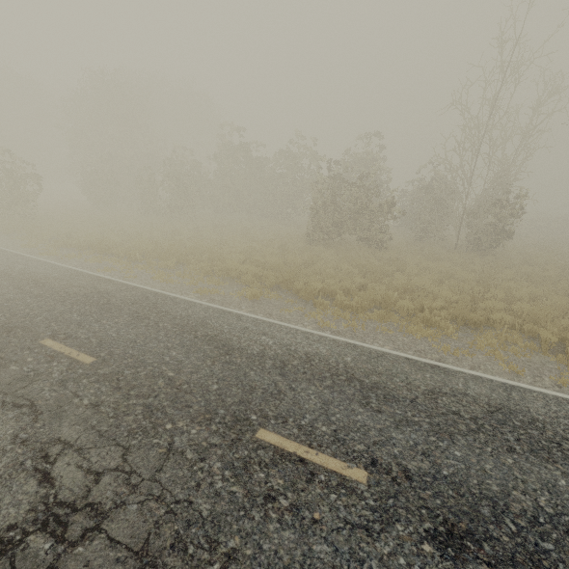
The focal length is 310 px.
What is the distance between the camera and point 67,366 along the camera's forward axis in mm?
5353

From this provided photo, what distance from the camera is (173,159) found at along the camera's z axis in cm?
2518

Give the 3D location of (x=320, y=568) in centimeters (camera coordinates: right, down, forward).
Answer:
(33, 263, 280)

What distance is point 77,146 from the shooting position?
28364 mm

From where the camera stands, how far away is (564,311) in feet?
32.0

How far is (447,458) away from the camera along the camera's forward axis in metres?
4.10

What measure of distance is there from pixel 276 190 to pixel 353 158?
22.2 feet

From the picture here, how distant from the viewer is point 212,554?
2.84m

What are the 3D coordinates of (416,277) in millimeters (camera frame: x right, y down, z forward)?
(5455, -288, 12987)

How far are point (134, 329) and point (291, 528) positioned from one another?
17.4ft

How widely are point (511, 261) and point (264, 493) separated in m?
18.5

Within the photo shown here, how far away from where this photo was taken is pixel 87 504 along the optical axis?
3177 millimetres

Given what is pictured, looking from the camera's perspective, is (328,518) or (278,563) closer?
(278,563)

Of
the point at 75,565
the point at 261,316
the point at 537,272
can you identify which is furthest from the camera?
the point at 537,272

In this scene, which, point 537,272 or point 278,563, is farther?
point 537,272

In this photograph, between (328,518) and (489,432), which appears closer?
(328,518)

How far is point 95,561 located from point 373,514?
276 cm

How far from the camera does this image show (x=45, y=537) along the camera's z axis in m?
2.87

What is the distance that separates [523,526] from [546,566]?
38 centimetres

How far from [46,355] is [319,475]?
5349mm

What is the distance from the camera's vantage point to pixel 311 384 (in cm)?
543

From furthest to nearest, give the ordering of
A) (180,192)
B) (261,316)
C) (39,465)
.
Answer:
(180,192) → (261,316) → (39,465)
